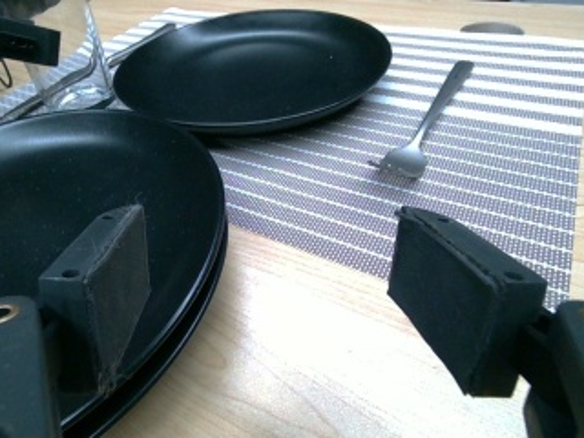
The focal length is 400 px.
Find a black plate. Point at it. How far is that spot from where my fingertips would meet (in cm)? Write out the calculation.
Where the fingertips would meet: pixel (267, 242), depth: about 11.2 cm
Black plate: pixel (252, 72), depth: about 32.8 cm
Forward = object depth - fingertip depth = 32.8 - 11.2 = 21.6 cm
Right of the fingertips: about 0.5 cm
Down from the fingertips: about -12.8 cm
Straight-line distance = sqrt(forward^2 + right^2 + down^2) = sqrt(21.6^2 + 0.5^2 + (-12.8)^2) = 25.1 cm
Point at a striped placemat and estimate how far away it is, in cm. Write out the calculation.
Position in the image: (311, 198)
Edges: (224, 144), (576, 175)
Size in pixels = sqrt((576 - 224)^2 + (175 - 144)^2) = 353 px
Real size: about 20.1 cm
Depth = focal length * real size / size in pixels = 400 * 20.1 / 353 = 22.8 cm
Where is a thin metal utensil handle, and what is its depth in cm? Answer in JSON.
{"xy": [458, 75], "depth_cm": 29.2}
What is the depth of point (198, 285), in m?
0.142
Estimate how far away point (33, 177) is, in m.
0.233
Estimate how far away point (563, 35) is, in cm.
32.8
